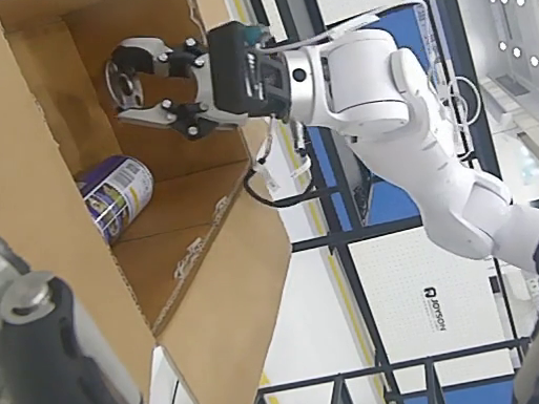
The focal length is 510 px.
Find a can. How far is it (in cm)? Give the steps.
Pixel: (117, 188)
Edge pixels: (101, 163), (134, 218)
Size in the image = sqrt((134 - 101)**2 + (218 - 163)**2) = 64 px
Real size ~ 6.4 cm
Depth = focal length * real size / size in the image = 510 * 6.4 / 64 = 51.0 cm
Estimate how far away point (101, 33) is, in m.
0.56
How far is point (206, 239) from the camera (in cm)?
43.8
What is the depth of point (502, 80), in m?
6.54
